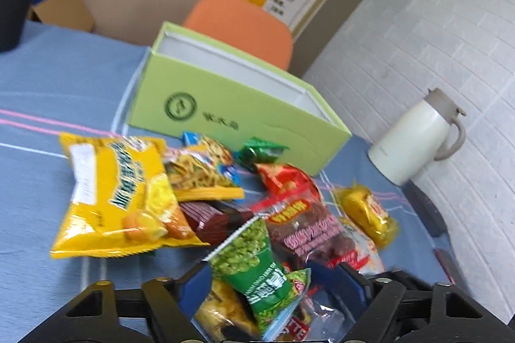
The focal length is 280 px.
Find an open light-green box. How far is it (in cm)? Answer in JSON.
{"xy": [234, 105], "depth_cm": 29.4}
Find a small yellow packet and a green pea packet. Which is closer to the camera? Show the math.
Small yellow packet: at (368, 210), depth ≈ 38.2 cm
Green pea packet: at (256, 266), depth ≈ 16.3 cm
Compare the depths: 16.3 < 38.2
Closer: green pea packet
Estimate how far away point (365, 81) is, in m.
0.900
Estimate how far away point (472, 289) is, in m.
0.517
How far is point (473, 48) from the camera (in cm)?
55.7
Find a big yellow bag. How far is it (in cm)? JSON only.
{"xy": [114, 195], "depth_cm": 14.4}
